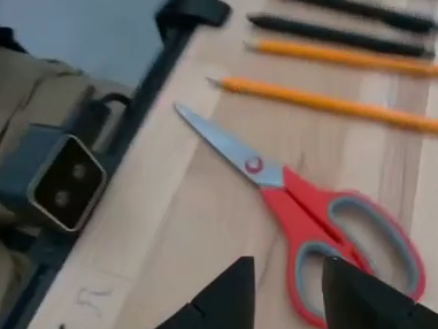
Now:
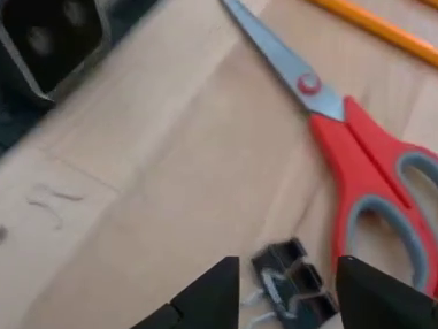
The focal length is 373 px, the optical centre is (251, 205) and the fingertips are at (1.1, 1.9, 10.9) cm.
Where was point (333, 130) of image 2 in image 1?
[277, 196]
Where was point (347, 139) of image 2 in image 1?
[288, 200]
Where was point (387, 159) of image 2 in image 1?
[320, 208]
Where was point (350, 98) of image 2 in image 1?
[286, 167]
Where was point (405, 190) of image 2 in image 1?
[336, 229]
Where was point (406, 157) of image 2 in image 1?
[335, 202]
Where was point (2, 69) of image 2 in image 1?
[43, 222]
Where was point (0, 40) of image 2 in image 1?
[37, 208]
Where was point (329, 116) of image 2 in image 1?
[273, 185]
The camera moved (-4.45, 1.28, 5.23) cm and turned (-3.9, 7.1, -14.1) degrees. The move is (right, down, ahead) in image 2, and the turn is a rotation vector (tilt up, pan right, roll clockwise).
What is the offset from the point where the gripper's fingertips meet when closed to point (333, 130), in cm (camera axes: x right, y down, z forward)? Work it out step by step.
Match in image 1: (277, 196)
Lens distortion: small
With the camera's turn undone = (277, 196) rotated by (3.9, -7.1, 14.1) degrees = (236, 172)
Shift in x = 236 − 333 = -97 px
Pixels from centre = 236 − 251 = -15 px
Depth = (focal length × move right − pixels from centre × move ahead) ÷ shift = (373 × (-4.45) − (-15) × 5.23) ÷ (-97) = (-1659.85 − (-78.45)) ÷ (-97) = -1581.4 ÷ (-97) = 16.3 cm
Right of the camera = (x − centre x) × depth ÷ focal length = (333 − 251) × 16.3 ÷ 373 = 3.6 cm
Down from the camera = (y − centre y) × depth ÷ focal length = (130 − 205) × 16.3 ÷ 373 = -3.3 cm
From the fingertips = (right, down, depth) − fingertips = (3.6, -3.3, 16.3) − (1.1, 1.9, 10.9) = (2.5, -5.2, 5.4) cm
Would closing now pinch that exact spot? no
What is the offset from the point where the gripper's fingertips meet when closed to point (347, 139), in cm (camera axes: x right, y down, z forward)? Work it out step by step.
Match in image 1: (288, 200)
Lens distortion: small
With the camera's turn undone = (288, 200) rotated by (3.9, -7.1, 14.1) degrees = (245, 178)
Shift in x = 245 − 347 = -102 px
Pixels from centre = 245 − 251 = -6 px
Depth = (focal length × move right − pixels from centre × move ahead) ÷ shift = (373 × (-4.45) − (-6) × 5.23) ÷ (-102) = (-1659.85 − (-31.38)) ÷ (-102) = -1628.47 ÷ (-102) = 16.0 cm
Right of the camera = (x − centre x) × depth ÷ focal length = (347 − 251) × 16.0 ÷ 373 = 4.1 cm
Down from the camera = (y − centre y) × depth ÷ focal length = (139 − 205) × 16.0 ÷ 373 = -2.8 cm
From the fingertips = (right, down, depth) − fingertips = (4.1, -2.8, 16.0) − (1.1, 1.9, 10.9) = (3.0, -4.7, 5.1) cm
Would closing now pinch that exact spot? no
